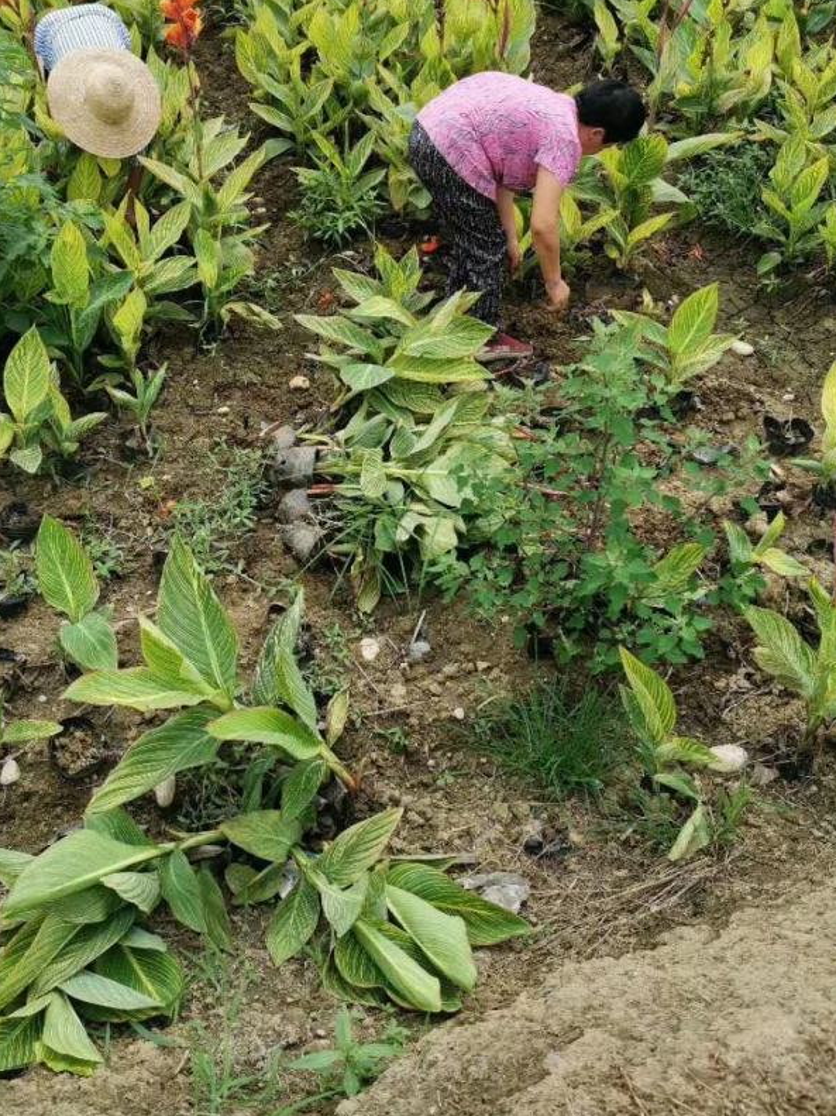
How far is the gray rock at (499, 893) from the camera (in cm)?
242.4
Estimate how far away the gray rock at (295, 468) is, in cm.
332.0
